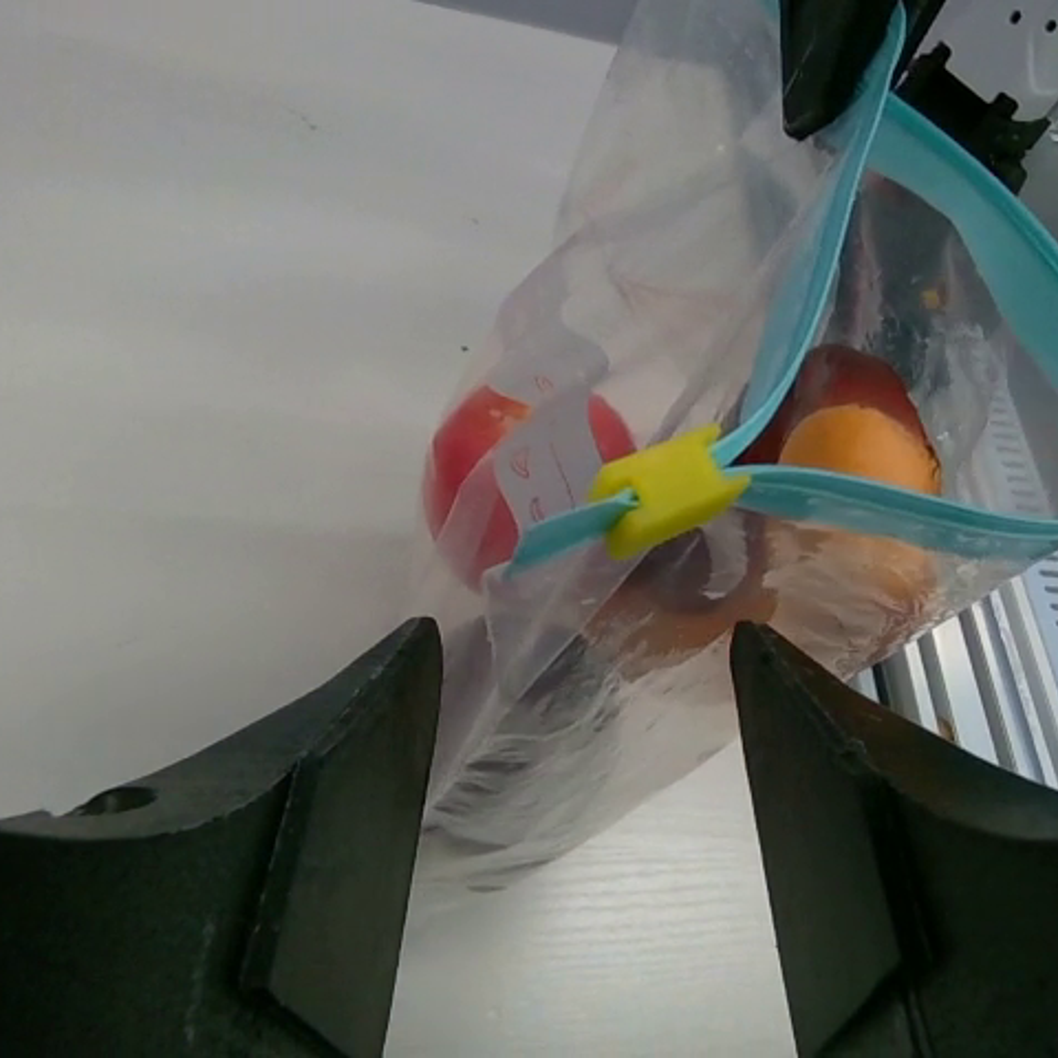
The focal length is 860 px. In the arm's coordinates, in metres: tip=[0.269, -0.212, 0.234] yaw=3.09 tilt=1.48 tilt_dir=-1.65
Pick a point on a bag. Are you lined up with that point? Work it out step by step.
Bag: pixel (907, 358)
Going straight down, the gripper lands at: (594, 648)
Offset right in the image ≈ 0.050 m
Offset up in the image ≈ 0.047 m
Image right, in the arm's axes = (cos(yaw), sin(yaw)) = (cos(3.09), sin(3.09)) = (-0.999, 0.052)
Image up, in the arm's axes = (-sin(yaw), cos(yaw)) = (-0.052, -0.999)
Move = offset right * image right + offset up * image up = 0.050 * (-0.999, 0.052) + 0.047 * (-0.052, -0.999) = (-0.052, -0.044) m
Goal = tip + move = (0.269, -0.212) + (-0.052, -0.044) = (0.217, -0.256) m
Distance to move = sqrt((-0.052)^2 + (-0.044)^2) = 0.068 m
Lined up (within 0.02 m)? 0.068 >= 0.02, so no
